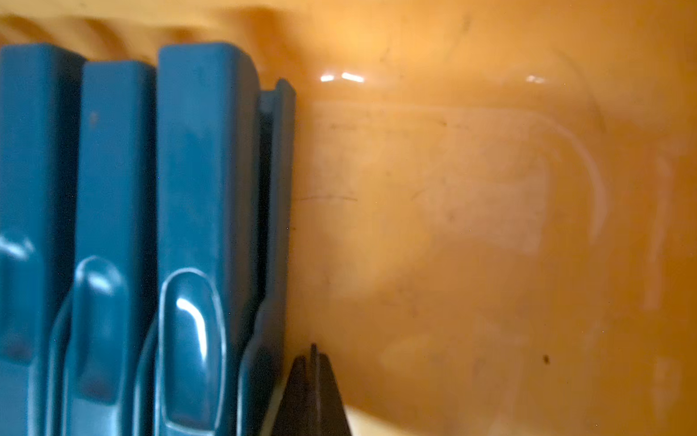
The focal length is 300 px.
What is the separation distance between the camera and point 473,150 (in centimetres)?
8.7

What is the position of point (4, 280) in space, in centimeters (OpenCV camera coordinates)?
(-9.8, 1.7, 7.7)

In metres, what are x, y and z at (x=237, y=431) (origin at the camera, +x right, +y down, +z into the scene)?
(-0.027, 0.048, 0.072)

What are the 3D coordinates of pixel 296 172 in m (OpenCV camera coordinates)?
(-0.018, -0.014, 0.096)

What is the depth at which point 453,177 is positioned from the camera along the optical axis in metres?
0.089

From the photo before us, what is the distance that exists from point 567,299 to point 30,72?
0.510 ft

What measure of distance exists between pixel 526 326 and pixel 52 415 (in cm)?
13.5

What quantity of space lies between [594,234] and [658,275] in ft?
0.053

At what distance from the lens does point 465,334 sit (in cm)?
9.3

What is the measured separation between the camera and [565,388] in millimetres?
90

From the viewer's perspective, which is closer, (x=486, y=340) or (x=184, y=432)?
(x=184, y=432)

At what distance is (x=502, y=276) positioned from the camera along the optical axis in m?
0.090

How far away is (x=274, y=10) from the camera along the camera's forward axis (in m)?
0.071

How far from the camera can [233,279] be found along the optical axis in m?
0.068

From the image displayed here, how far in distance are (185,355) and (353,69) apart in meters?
0.083

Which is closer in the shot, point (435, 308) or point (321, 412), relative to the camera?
point (321, 412)

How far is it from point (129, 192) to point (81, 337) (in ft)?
0.125

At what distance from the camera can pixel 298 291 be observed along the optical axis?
10.0 cm

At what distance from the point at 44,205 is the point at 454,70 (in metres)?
0.117

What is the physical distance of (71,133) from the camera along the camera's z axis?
0.076 m
